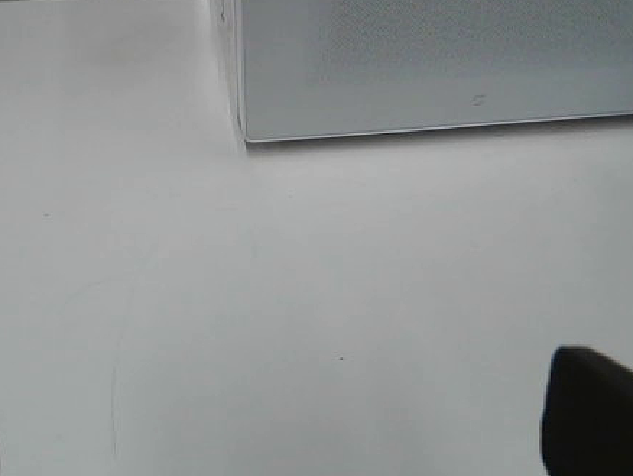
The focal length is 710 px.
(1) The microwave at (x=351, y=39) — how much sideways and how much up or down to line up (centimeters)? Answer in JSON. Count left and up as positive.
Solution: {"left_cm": -6.1, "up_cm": 4.0}
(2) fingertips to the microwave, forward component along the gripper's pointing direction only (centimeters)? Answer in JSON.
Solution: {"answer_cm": 40.7}
